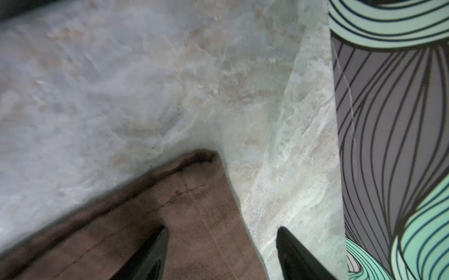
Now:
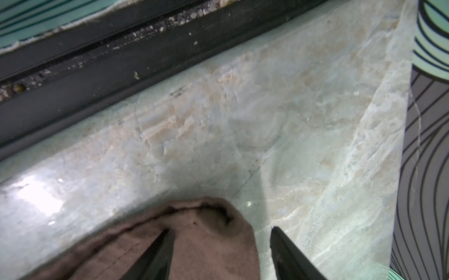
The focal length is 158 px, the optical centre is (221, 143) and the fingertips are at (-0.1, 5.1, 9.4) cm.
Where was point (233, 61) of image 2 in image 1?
[68, 7]
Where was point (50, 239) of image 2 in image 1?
out of view
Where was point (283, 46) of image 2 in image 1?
out of view
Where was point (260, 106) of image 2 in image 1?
[137, 75]
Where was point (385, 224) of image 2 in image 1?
[334, 199]
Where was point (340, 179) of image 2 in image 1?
[274, 159]
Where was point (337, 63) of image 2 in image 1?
[239, 21]
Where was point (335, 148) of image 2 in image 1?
[261, 125]
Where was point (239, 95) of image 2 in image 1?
[96, 59]
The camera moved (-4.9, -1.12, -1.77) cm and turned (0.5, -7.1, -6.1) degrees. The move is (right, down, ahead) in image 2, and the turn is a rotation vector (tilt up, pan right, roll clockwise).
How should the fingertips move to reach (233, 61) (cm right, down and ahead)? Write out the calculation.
Match in image 1: (68, 7)
Lens distortion: small
Without the rotation = (68, 7) rotated by (-0.5, 7.1, 6.1) degrees = (116, 9)
Parallax in x = 116 - 233 = -117 px
Pixels from centre = 116 - 221 = -105 px
Depth = (focal length * move right - pixels from centre * move ahead) / parallax = (158 * (-4.9) - (-105) * (-1.77)) / (-117) = (-774.2 - 185.85) / (-117) = -960.05 / (-117) = 8.2 cm
Right of the camera ≈ 0.6 cm
Down from the camera ≈ -4.0 cm
Offset = (right, down, depth) - fingertips = (0.6, -4.0, 8.2) - (-0.1, 5.1, 9.4) = (0.7, -9.1, -1.2) cm
Between the fingers? no
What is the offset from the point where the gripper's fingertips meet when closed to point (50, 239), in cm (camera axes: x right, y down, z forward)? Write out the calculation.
Match in image 1: out of view, so can't triangulate
Depth by eye ≈ 7.6 cm
Right of the camera ≈ -8.3 cm
Down from the camera ≈ 4.4 cm
Offset = (right, down, depth) - fingertips = (-8.3, 4.4, 7.6) - (-0.1, 5.1, 9.4) = (-8.2, -0.7, -1.8) cm
Between the fingers? no
